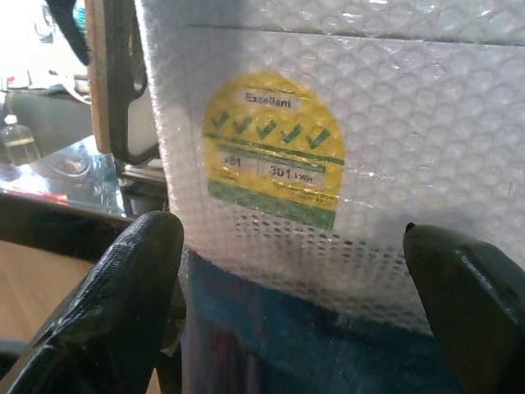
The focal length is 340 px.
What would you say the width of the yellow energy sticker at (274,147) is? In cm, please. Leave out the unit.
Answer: 8.0
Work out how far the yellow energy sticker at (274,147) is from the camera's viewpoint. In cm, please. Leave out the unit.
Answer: 17.5
